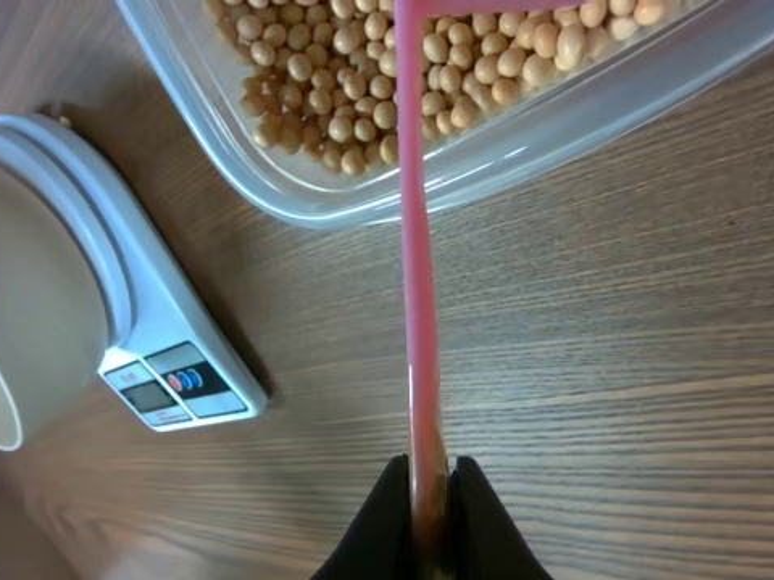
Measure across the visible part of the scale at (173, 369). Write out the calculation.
Real size ≈ 21.2 cm
Edges: (4, 117), (209, 424)
Size in pixels = √((209 − 4)² + (424 − 117)²) = 369 px
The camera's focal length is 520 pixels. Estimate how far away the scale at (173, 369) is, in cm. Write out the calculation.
Distance = focal length × real size ÷ size in pixels = 520 × 21.2 ÷ 369 = 29.9 cm
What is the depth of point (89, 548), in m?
0.760
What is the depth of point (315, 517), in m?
0.368
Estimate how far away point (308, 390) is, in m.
0.299
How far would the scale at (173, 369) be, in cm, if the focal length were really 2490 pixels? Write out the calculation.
Distance = focal length × real size ÷ size in pixels = 2490 × 21.2 ÷ 369 = 143.1 cm
